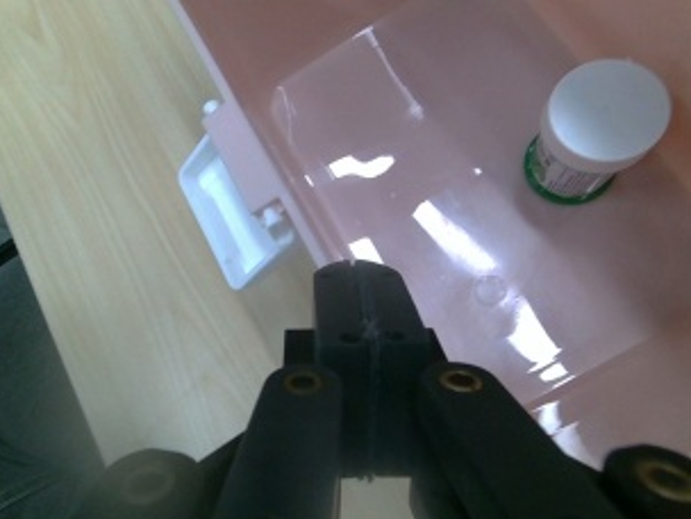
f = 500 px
(1) I'm curious how wide the bottle @ 608,110 is. (in cm) Tell me briefly.
Solution: That'd be about 3.7 cm.
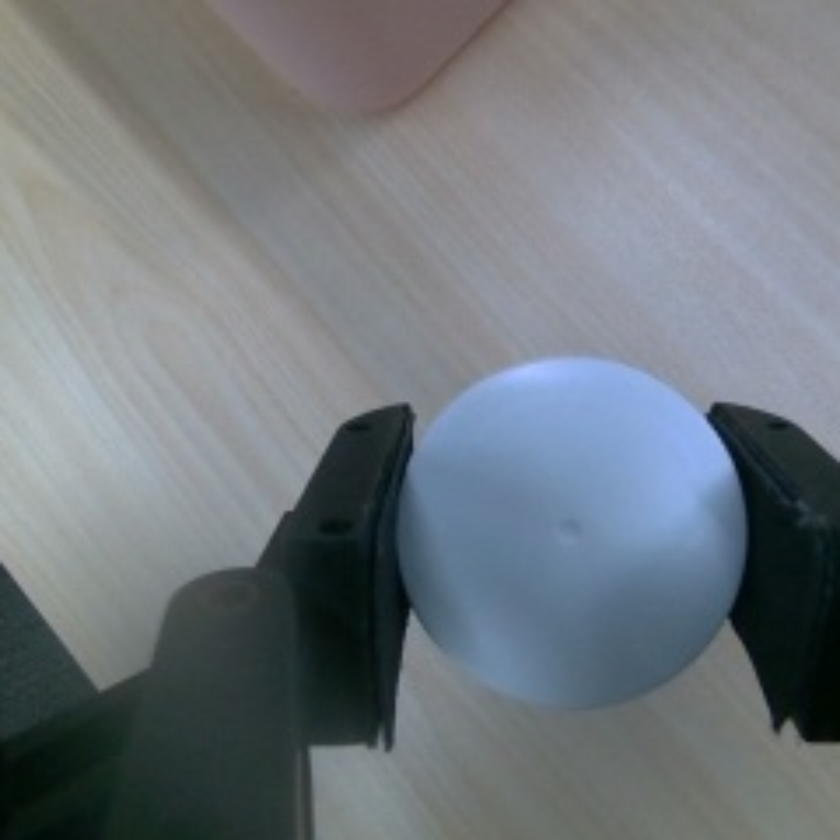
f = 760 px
(2) I'm curious how wide the white ball is. (in cm) Tell me briefly.
Solution: That'd be about 3.9 cm.
